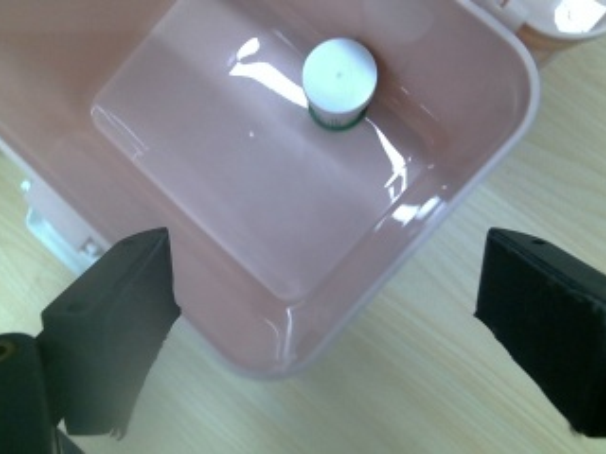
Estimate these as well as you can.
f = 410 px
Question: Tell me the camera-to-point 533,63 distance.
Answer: 0.146 m

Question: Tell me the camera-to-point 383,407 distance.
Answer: 0.275 m

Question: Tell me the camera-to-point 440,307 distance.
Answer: 0.272 m

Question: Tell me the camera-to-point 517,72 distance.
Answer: 0.151 m

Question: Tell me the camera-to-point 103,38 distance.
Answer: 0.256 m

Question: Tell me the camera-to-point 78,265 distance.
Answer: 0.185 m

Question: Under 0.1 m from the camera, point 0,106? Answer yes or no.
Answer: no

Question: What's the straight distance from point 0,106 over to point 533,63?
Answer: 0.226 m

